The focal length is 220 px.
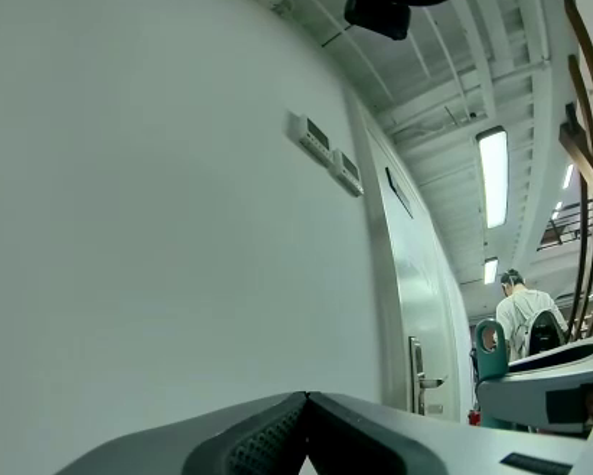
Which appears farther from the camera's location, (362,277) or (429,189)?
(429,189)

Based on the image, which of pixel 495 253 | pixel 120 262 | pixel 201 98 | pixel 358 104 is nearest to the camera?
pixel 120 262

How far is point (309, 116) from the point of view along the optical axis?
0.48 m

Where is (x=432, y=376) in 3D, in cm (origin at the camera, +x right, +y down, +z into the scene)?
(49.6, 47.6, 59.5)

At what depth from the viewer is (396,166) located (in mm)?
1152

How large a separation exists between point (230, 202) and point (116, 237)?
0.12 meters

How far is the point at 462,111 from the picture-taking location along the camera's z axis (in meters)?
1.24

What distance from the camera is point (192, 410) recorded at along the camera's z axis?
119mm

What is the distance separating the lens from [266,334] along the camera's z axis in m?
0.20

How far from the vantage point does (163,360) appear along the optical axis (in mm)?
124

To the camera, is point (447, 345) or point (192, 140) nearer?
point (192, 140)

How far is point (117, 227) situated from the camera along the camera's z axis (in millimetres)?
139

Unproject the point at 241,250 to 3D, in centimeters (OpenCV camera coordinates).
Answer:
(-5.5, 1.2, 21.6)

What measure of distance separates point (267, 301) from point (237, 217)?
0.304ft

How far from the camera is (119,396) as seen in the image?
9.3cm

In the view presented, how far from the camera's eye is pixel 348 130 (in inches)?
26.76

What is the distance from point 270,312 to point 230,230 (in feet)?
0.30

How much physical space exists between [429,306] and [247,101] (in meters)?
0.92

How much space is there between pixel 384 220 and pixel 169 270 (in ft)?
1.70

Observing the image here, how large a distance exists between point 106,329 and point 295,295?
0.613 ft

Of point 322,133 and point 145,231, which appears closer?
point 145,231

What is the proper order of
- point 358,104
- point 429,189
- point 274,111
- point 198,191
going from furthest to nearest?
point 429,189
point 358,104
point 274,111
point 198,191

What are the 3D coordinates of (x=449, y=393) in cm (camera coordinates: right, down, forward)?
(78.4, 74.4, 76.7)
